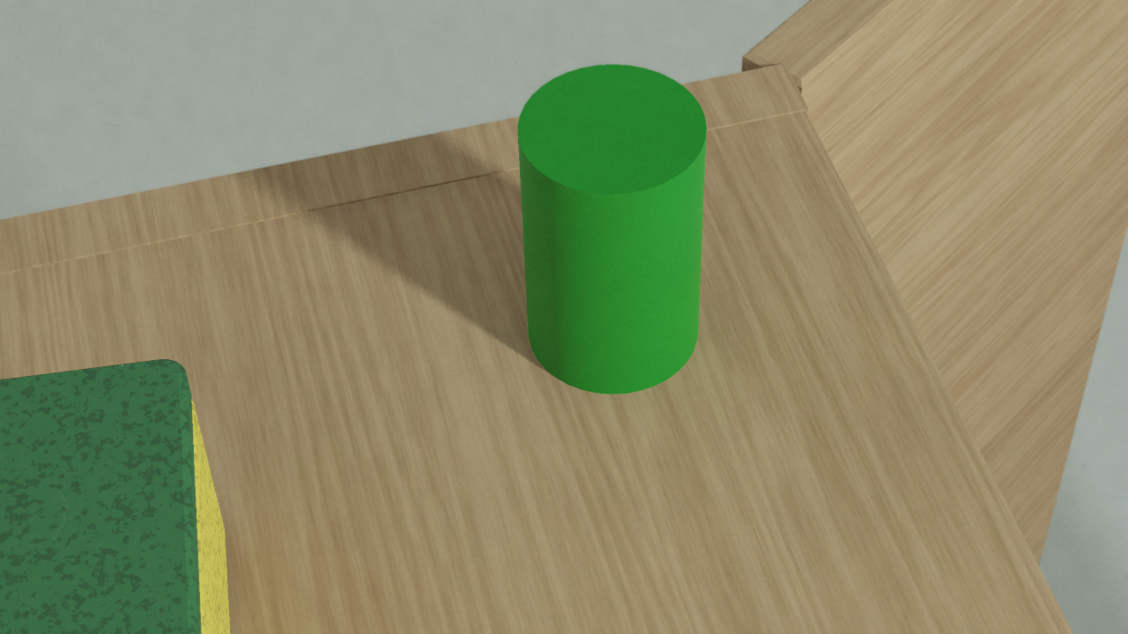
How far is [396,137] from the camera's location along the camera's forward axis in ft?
7.01

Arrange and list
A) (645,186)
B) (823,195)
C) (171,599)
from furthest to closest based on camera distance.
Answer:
1. (823,195)
2. (645,186)
3. (171,599)

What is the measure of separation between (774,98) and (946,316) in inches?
5.96

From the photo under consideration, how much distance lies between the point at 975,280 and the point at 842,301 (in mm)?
180

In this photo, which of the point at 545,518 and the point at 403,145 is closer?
the point at 545,518

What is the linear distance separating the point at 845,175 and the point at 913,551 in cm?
12.6

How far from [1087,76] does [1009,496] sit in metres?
0.18

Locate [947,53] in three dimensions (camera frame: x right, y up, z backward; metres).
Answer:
(0.080, 0.055, -0.433)

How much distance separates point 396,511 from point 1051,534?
60.73 inches

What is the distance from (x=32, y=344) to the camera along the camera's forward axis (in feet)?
1.14

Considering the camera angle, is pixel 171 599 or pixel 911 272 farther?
pixel 911 272

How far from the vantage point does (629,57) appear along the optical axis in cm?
221.2

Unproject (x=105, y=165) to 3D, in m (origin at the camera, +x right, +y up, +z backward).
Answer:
(-0.468, 0.154, -2.119)

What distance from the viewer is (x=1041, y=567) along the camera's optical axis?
1769 mm

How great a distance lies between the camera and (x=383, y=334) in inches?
13.66

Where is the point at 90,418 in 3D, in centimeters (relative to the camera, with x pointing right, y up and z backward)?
(-6.5, -1.4, -28.5)

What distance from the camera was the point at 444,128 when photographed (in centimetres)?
214.6

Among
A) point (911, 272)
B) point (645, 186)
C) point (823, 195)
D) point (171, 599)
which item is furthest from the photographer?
point (911, 272)

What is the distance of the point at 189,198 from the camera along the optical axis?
0.37m

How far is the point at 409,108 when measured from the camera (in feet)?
7.11

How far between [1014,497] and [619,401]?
35.3cm

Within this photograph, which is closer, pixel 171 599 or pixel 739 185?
pixel 171 599

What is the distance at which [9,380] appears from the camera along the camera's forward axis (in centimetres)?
29.0
